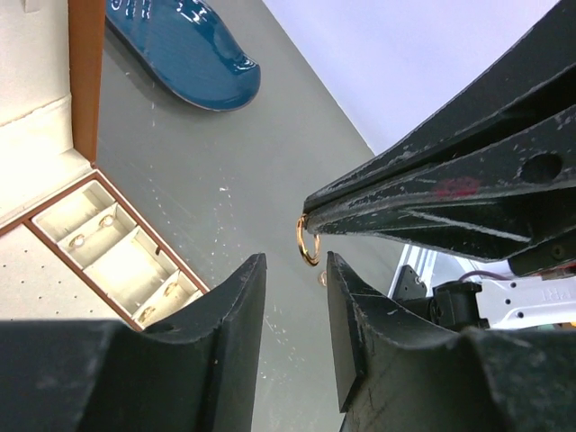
Q1. From where this photo was taken, how far away is the spot at pixel <328, 59>?
[A] 66.0 centimeters
[B] 180.4 centimeters
[C] 109.1 centimeters
[D] 298.3 centimeters
A1. [A]

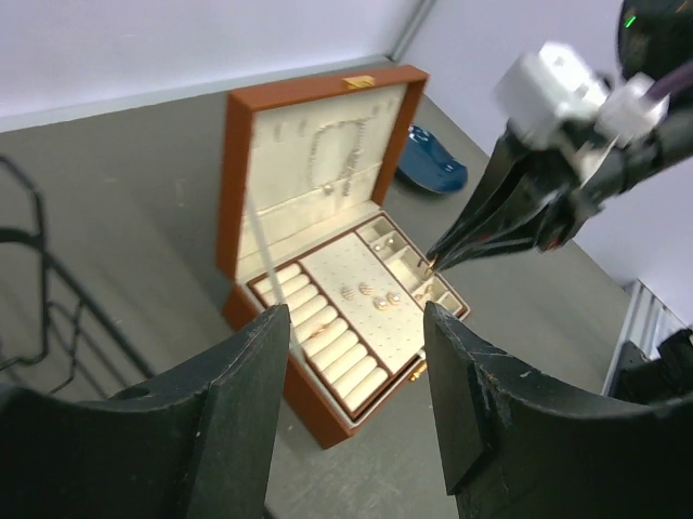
Q2. From where this photo was taken, how far away is the spot at pixel <311, 39>?
[A] 73.5 centimeters
[B] 153.7 centimeters
A2. [A]

